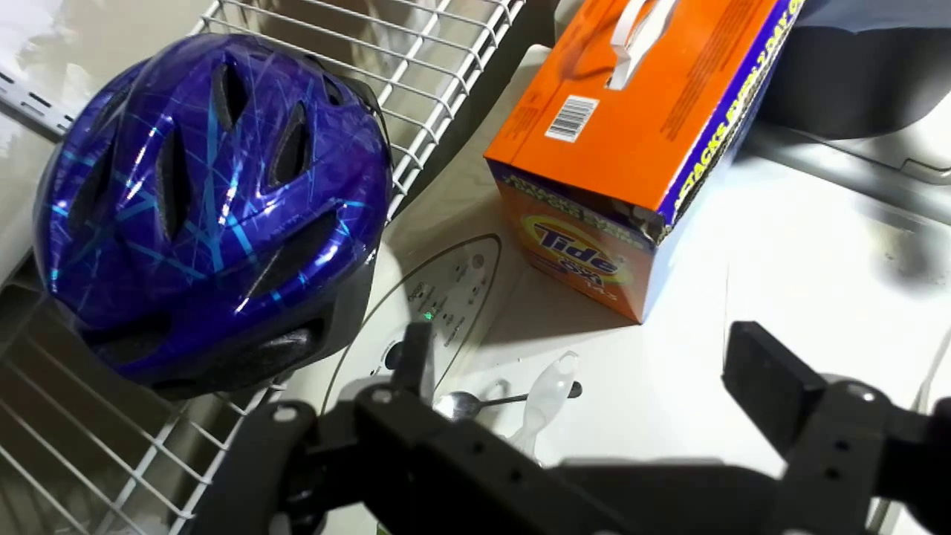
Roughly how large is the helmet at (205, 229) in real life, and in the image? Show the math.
Real span ≈ 22.6 cm
Opposite edges: (166, 397), (252, 35)
Apparent span = √((252 - 166)² + (397 - 35)²) = 372 px
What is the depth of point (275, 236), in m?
0.290
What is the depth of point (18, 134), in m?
0.484
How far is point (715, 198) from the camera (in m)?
0.667
